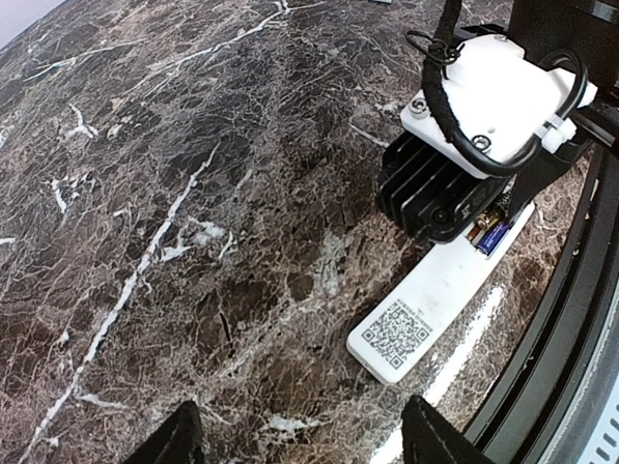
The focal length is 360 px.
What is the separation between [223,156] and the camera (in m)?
0.242

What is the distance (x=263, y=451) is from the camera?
165 mm

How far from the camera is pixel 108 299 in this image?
0.652ft

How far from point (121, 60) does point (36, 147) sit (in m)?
0.123

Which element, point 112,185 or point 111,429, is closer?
point 111,429

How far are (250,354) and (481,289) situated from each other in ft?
0.472

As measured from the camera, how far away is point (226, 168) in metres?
0.239

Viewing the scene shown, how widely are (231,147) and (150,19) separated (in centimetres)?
23.9

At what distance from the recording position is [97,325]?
0.629 feet

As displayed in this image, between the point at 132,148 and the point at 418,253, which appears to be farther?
the point at 132,148

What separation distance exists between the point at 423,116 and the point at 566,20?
76 millimetres

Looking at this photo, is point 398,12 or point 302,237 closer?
point 302,237

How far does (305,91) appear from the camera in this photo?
0.269 m

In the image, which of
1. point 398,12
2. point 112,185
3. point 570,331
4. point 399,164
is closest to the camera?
point 399,164

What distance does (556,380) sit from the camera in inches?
6.88

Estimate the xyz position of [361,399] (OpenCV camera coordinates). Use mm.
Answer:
(29, 90, 177)

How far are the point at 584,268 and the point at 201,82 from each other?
0.338 metres

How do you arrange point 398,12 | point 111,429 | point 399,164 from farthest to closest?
point 398,12, point 111,429, point 399,164

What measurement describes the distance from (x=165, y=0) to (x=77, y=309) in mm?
370

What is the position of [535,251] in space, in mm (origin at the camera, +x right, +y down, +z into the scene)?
(156, 13, 211)

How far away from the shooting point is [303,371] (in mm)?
184

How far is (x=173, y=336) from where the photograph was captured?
0.627 ft

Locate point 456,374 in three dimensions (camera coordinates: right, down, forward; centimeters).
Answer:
(8.5, 8.1, 18.1)
